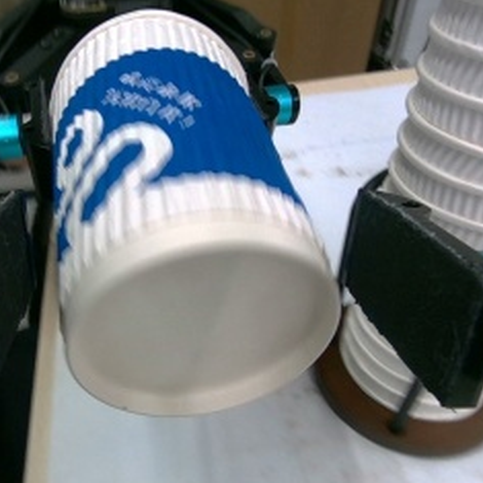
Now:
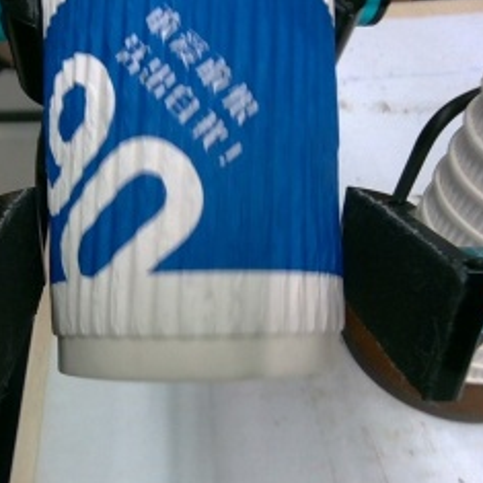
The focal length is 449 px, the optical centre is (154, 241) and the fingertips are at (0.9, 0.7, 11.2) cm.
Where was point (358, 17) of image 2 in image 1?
[276, 120]
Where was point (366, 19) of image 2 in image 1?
[285, 120]
